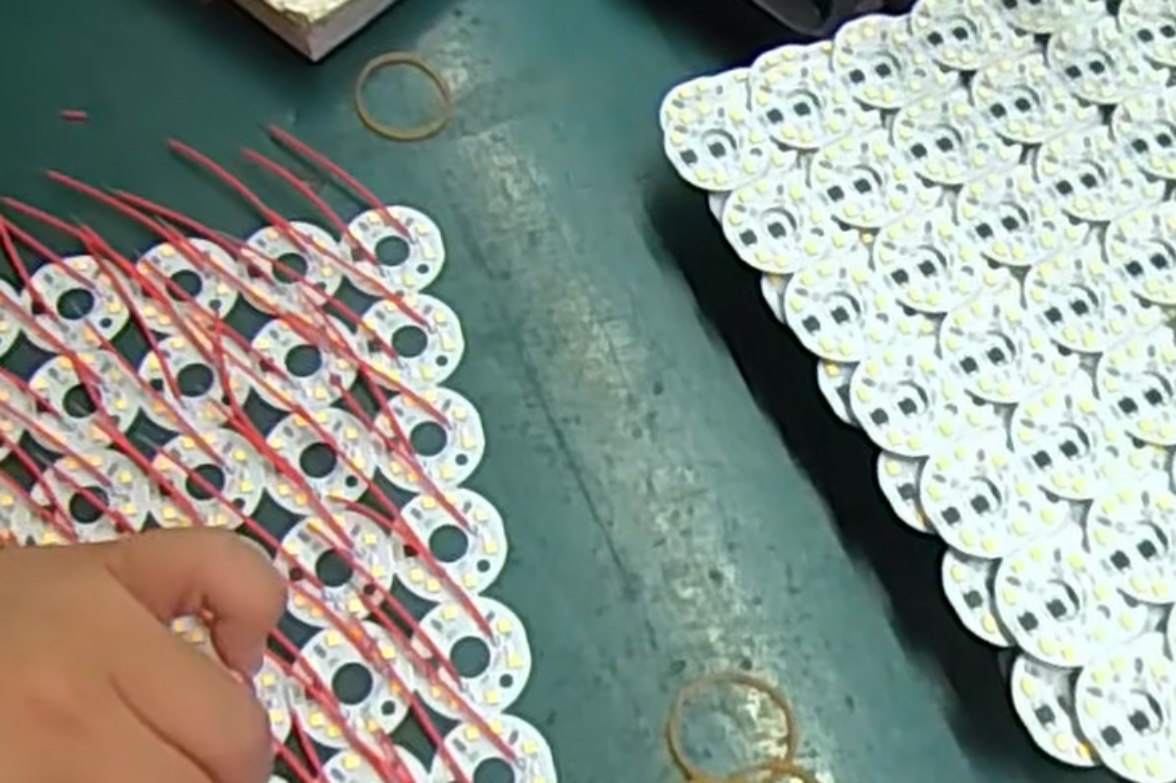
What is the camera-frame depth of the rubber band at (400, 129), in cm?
38.7
